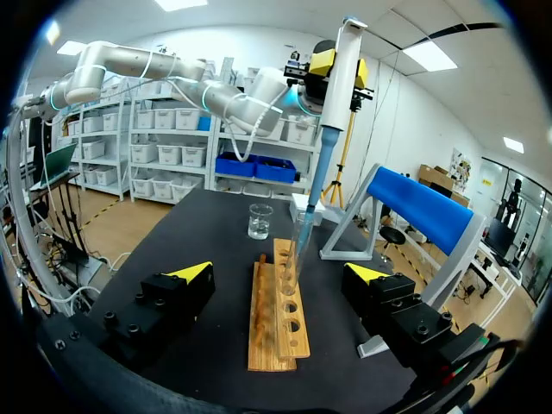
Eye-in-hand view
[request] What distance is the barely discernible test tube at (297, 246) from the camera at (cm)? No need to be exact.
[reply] 20 cm
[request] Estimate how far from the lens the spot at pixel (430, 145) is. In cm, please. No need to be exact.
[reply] 242 cm
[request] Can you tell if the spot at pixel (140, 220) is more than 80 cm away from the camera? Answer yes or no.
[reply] yes
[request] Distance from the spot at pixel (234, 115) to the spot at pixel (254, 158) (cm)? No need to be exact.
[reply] 194 cm
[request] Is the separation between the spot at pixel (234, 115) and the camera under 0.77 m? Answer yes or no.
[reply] yes
